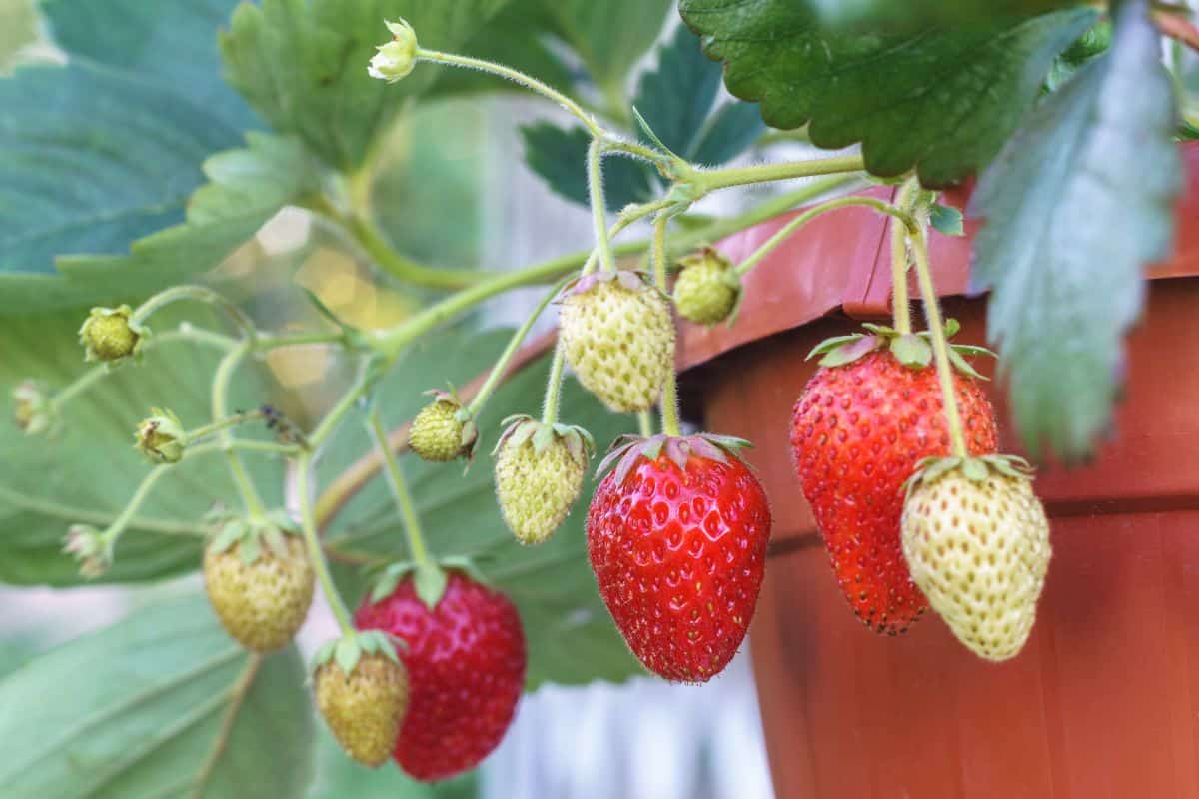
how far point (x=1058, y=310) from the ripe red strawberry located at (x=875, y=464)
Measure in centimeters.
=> 5.1 centimeters.
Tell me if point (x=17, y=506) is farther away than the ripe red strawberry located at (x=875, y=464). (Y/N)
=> Y.
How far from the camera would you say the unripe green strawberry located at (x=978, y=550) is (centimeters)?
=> 24.1 centimeters.
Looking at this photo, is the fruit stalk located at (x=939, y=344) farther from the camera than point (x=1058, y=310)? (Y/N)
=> Y.
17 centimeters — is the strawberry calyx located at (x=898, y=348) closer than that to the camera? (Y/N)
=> N.
